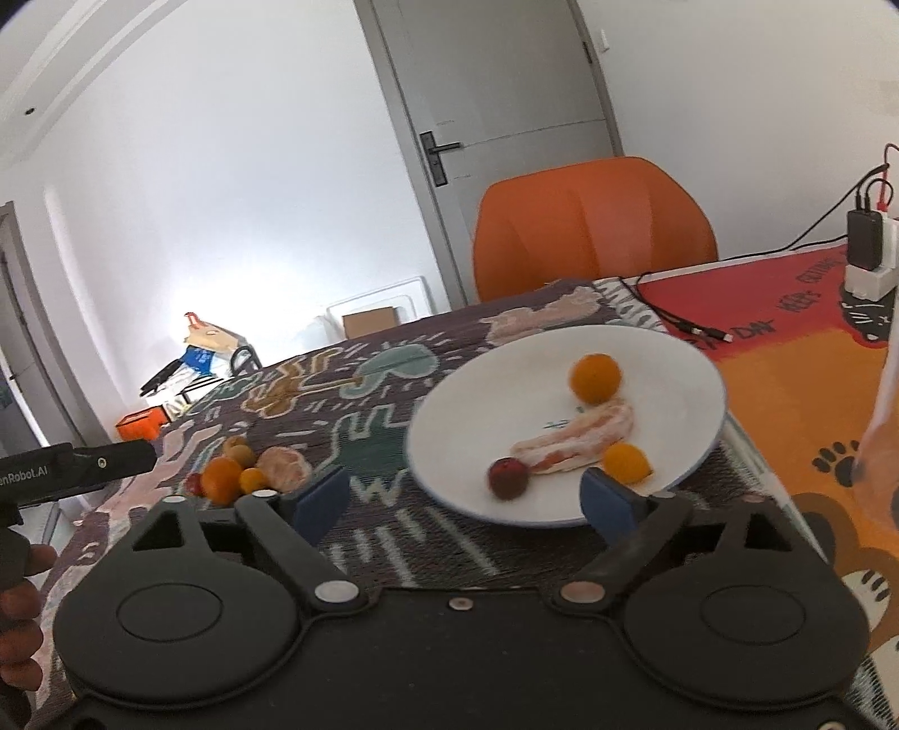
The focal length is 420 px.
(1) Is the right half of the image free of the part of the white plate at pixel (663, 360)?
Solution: no
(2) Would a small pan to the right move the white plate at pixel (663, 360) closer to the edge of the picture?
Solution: no
